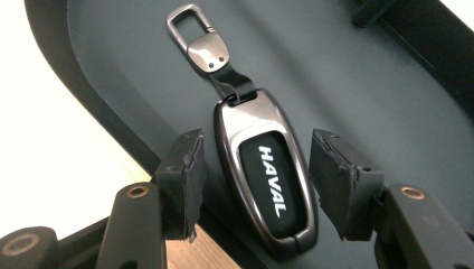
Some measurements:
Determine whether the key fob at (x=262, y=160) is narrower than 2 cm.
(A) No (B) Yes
A
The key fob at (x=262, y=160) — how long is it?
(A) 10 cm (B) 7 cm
B
